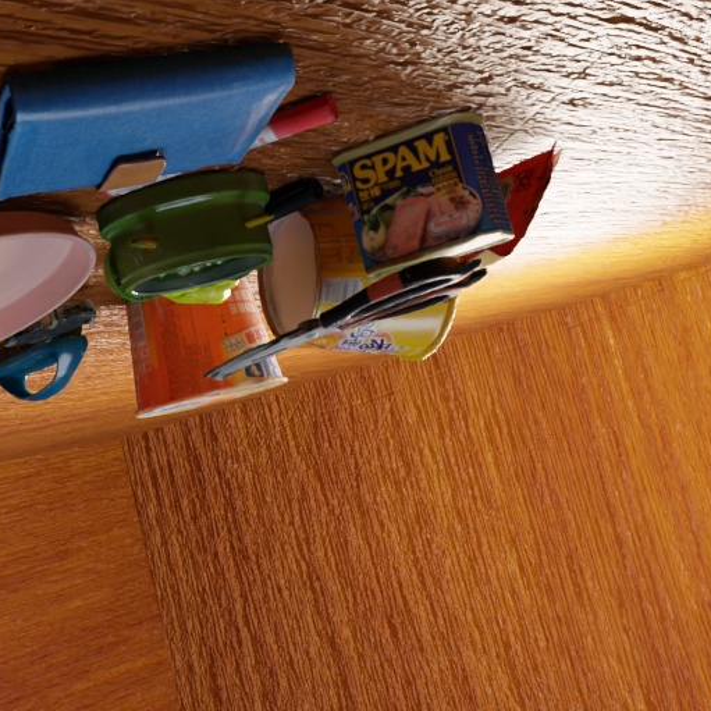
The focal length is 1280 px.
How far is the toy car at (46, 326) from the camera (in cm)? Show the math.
Edges: (7, 349), (90, 302)
Real size across the view ≈ 8.4 cm
Size in the image = √((90 - 7)² + (349 - 302)²) = 95 px
Distance = focal length · real size / size in the image = 1280 · 8.4 / 95 = 113.2 cm
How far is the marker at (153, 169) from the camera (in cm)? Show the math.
Edges: (96, 188), (337, 106)
Real size across the view ≈ 14.3 cm
Size in the image = √((337 - 96)² + (188 - 106)²) = 255 px
Distance = focal length · real size / size in the image = 1280 · 14.3 / 255 = 71.8 cm
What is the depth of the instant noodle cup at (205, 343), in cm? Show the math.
Edges: (133, 368), (273, 333)
Real size across the view ≈ 13.9 cm
Size in the image = √((273 - 133)² + (368 - 333)²) = 144 px
Distance = focal length · real size / size in the image = 1280 · 13.9 / 144 = 123.6 cm
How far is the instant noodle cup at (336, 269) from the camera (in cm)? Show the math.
Edges: (262, 301), (456, 301)
Real size across the view ≈ 14.6 cm
Size in the image = 456 - 262 = 194 px
Distance = focal length · real size / size in the image = 1280 · 14.6 / 194 = 96.3 cm
